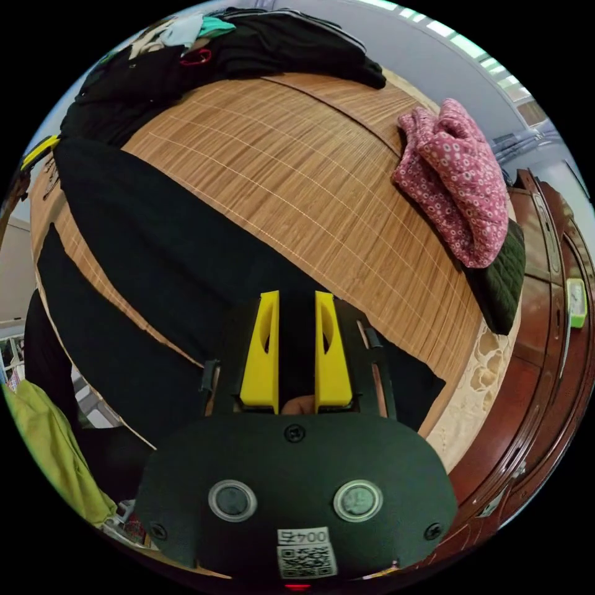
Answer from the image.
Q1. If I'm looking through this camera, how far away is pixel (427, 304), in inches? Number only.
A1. 12.3

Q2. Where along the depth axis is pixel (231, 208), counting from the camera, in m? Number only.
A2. 0.227

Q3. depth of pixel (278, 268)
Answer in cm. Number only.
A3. 23.8

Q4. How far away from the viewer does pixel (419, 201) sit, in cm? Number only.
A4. 27.3

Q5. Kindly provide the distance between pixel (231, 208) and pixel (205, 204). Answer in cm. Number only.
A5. 4.3

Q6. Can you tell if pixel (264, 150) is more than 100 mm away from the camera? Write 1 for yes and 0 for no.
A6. 1

